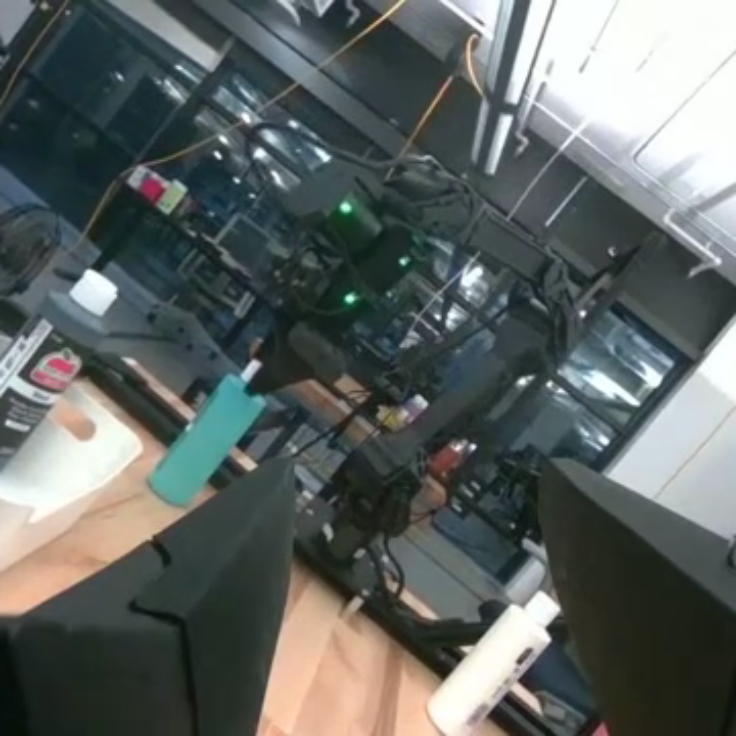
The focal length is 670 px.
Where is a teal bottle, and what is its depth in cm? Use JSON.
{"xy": [232, 409], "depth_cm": 65.2}
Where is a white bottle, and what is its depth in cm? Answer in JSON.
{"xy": [491, 671], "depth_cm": 63.3}
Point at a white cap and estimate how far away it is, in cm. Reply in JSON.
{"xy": [95, 293], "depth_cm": 47.2}
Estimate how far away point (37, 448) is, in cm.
50.3
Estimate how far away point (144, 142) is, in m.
4.522
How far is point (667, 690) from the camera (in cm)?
7.1
